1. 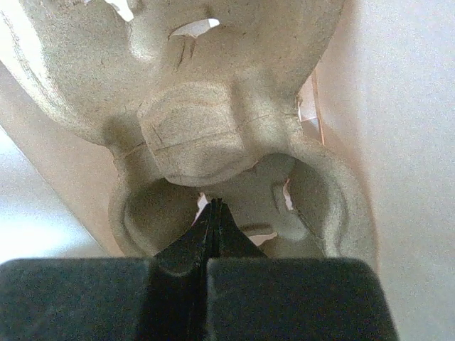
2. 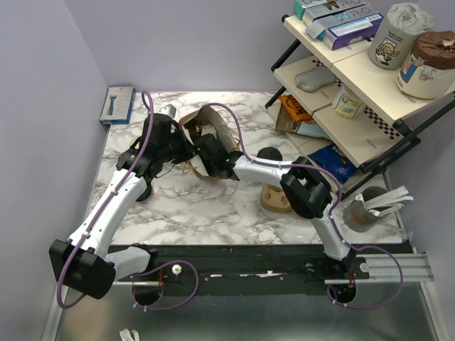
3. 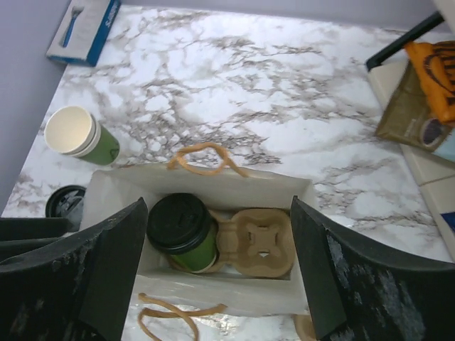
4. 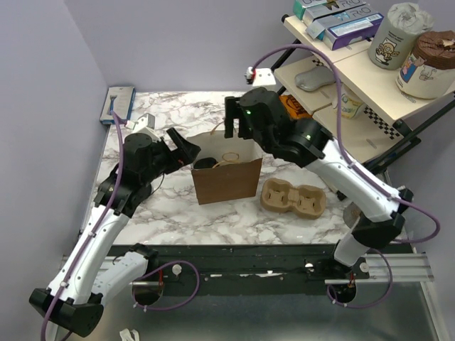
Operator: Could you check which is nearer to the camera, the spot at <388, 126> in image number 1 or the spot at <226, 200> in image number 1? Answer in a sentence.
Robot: The spot at <226, 200> in image number 1 sits closer.
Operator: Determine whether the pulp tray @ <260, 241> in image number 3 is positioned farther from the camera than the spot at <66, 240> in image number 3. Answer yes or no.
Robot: yes
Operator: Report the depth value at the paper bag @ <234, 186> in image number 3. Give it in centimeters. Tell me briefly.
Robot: Close to 31.7 cm.
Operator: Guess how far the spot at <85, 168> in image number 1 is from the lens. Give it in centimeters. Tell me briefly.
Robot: 19.9 cm or so.
